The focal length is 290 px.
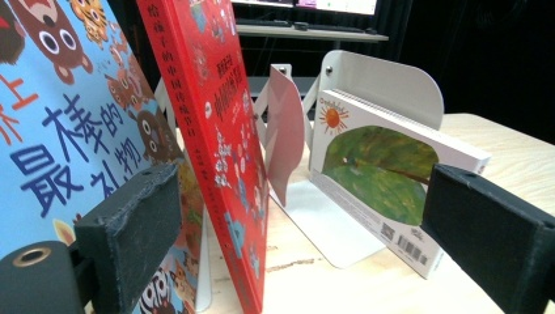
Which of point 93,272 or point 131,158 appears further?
point 131,158

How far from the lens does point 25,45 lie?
0.13m

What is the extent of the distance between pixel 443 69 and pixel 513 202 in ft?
5.91

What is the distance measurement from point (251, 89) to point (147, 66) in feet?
2.22

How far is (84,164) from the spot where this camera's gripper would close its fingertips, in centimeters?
10.9

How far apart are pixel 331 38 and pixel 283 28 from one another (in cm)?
29.3

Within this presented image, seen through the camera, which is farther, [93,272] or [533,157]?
[533,157]

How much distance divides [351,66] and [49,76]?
0.865ft

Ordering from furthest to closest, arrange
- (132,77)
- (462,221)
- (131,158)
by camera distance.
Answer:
(132,77) > (131,158) > (462,221)

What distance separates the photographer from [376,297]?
9.34 inches

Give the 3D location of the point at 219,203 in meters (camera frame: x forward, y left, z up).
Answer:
(0.145, 0.030, -0.024)

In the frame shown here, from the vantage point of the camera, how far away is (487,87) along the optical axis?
1.43 m

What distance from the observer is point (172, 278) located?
19.2cm

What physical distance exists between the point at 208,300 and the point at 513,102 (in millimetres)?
1639

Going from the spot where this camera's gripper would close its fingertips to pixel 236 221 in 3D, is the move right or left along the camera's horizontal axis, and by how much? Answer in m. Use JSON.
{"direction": "left", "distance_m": 0.033}

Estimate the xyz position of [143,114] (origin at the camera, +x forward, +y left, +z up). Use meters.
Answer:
(0.229, 0.109, 0.035)

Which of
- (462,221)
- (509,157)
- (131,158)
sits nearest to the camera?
(462,221)

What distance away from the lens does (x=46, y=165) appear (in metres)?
0.12

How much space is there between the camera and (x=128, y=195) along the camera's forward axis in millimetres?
69

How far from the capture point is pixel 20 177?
0.342 feet

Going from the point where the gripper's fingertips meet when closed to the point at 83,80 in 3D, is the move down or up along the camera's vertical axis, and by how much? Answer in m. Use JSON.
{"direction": "up", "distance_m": 0.051}

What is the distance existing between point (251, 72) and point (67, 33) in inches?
75.46

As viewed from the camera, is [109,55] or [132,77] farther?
[132,77]

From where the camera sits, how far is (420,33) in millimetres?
1531

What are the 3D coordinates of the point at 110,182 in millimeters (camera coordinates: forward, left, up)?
(157, 93, -14)

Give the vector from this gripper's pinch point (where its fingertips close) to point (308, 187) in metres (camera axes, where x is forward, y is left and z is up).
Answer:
(0.258, -0.030, -0.032)

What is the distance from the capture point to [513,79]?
4.329 ft
